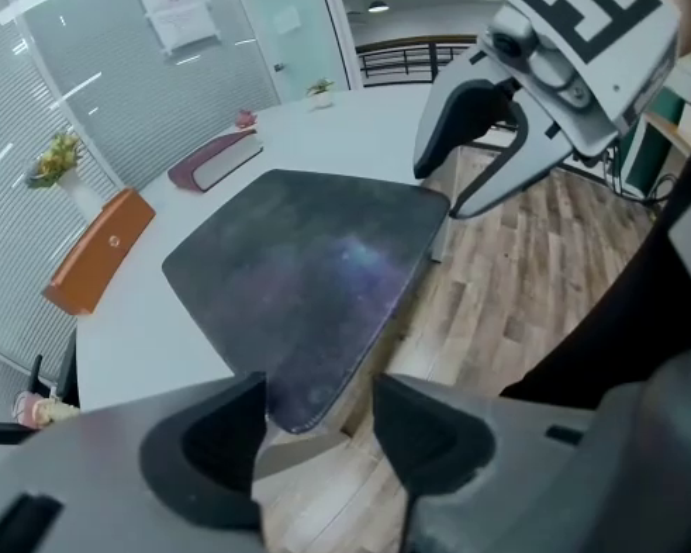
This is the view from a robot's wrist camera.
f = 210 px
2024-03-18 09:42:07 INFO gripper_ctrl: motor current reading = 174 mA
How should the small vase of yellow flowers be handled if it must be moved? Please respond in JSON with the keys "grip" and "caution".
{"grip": "Hold the vase gently around its body rather than by the flowers.", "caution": "Keep it upright and move it slowly so that it does not tip over."}
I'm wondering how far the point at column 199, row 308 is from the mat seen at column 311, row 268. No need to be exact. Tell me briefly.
Around 4 inches.
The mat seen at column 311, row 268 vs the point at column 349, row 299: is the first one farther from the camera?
Yep.
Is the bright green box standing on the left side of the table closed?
The box there is orange-brown, not green.
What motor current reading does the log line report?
174 mA
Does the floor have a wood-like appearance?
Yes, it does.
